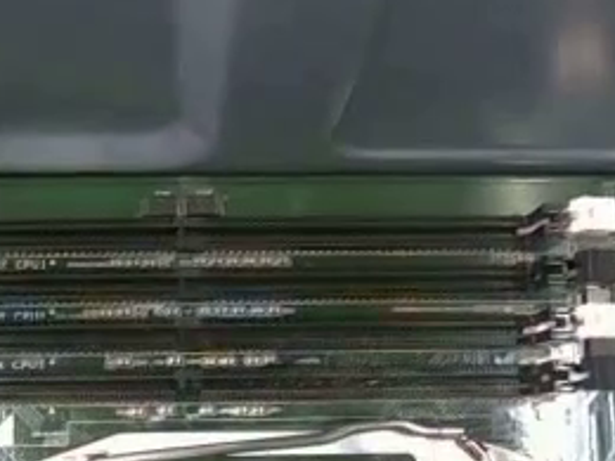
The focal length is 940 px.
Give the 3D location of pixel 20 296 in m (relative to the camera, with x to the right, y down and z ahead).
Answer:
(-0.058, 0.013, 0.186)

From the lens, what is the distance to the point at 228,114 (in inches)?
6.89

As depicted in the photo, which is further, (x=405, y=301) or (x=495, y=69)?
(x=405, y=301)

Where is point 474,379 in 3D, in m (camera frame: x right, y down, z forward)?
(0.034, 0.031, 0.193)

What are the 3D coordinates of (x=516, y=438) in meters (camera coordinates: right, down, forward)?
(0.043, 0.043, 0.192)

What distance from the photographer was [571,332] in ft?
0.608

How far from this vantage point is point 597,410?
0.643 feet

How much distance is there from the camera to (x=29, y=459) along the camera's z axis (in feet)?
0.590

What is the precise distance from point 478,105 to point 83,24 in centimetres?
7.2

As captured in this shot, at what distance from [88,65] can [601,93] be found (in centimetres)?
8.9

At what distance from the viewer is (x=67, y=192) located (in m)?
0.194

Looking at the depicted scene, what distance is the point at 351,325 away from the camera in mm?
192

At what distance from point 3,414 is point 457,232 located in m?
0.100

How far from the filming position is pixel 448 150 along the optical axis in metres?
0.197

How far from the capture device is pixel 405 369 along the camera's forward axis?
19.2 centimetres

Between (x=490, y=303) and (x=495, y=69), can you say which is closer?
(x=495, y=69)

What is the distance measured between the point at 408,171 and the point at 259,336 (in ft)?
0.155

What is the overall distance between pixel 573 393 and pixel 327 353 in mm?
52

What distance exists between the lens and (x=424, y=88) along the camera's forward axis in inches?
6.54

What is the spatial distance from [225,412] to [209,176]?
0.050 m
